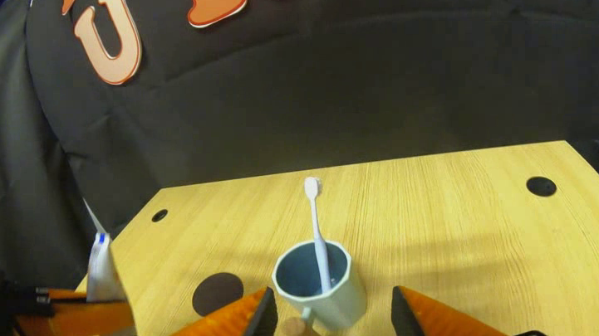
Work out how far the surface at [425, 7] is from the camera's viewpoint. Measure in centimetres. Just the number.

27.8

From the camera's point of view, is the surface at [109, 218] or the surface at [438, 330] farther away?

surface at [109, 218]

Report the point-to-point distance between the surface at [459, 124] and the surface at [252, 62]. Measure in centimetres. Just the number.

38.0

Could you tell me how far apart the surface at [438, 330] and the surface at [336, 294] really are? Measure in centimetres. Just the number.

13.5

what depth is the surface at [139, 259] at
Measure in centimetres. Just the number.

51.1

